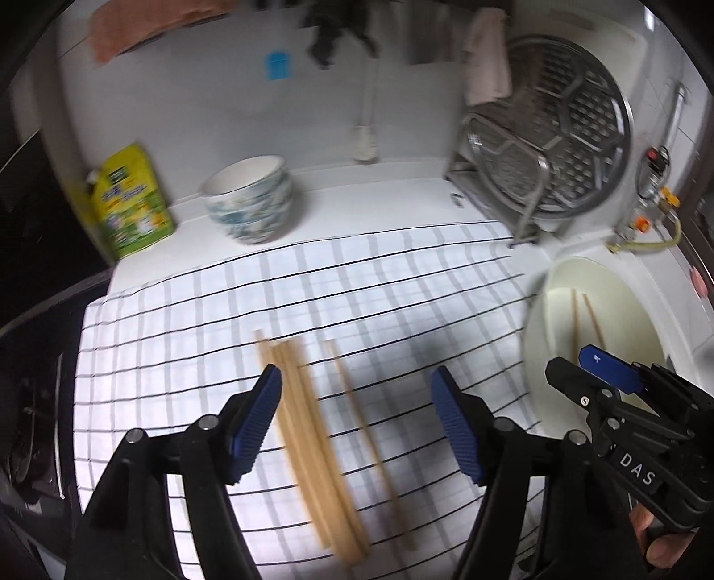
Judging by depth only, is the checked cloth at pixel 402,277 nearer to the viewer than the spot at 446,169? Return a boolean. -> True
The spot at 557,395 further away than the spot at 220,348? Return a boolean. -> False
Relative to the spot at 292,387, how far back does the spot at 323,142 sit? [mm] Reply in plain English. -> It's 137 mm farther away.
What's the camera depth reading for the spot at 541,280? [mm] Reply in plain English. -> I'd say 360 mm.
